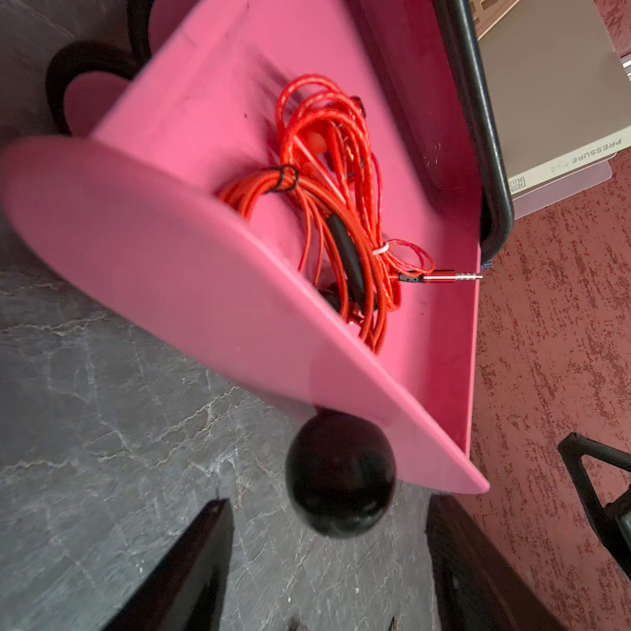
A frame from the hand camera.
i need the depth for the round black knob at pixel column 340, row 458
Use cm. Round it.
The depth is 9 cm.
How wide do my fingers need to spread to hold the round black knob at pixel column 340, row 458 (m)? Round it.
0.03 m or so.
